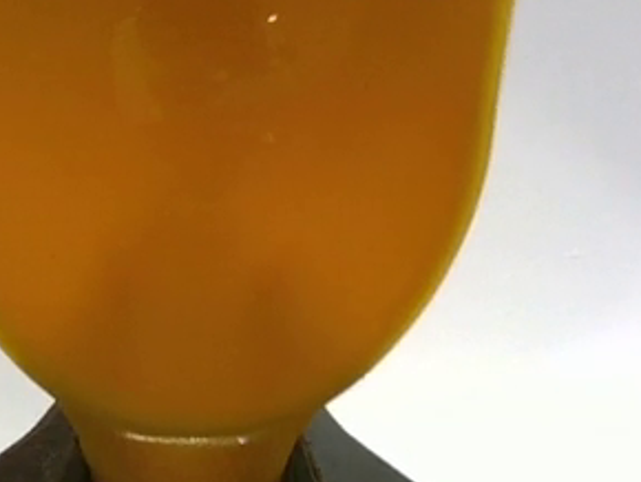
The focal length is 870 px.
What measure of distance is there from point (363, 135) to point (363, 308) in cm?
1.8

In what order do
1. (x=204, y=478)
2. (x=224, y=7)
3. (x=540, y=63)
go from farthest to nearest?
(x=540, y=63)
(x=204, y=478)
(x=224, y=7)

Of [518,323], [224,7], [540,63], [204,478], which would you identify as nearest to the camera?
[224,7]

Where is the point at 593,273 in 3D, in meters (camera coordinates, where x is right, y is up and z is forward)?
(0.192, -0.023, 0.648)

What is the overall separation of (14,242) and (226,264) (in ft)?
0.067

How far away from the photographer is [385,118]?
81 mm

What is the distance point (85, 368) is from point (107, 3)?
0.119ft

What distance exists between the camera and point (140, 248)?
0.081 metres

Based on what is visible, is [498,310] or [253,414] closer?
[253,414]

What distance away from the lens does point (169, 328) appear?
0.085 m

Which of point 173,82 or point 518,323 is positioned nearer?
point 173,82

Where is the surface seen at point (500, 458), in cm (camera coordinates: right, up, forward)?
(14.2, -17.5, 72.0)

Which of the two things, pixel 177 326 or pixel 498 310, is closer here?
pixel 177 326

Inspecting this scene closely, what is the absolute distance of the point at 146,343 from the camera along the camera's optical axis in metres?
0.085

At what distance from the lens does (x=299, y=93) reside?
7.7 cm

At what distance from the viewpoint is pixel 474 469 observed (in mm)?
731

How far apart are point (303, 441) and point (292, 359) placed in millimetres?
15

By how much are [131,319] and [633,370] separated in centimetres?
63.7

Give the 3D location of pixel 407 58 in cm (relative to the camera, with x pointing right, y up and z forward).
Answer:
(0.8, 1.7, 8.0)

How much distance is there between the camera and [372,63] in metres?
0.079

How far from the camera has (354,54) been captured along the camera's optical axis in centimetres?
7.8

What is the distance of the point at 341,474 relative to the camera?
0.090 metres
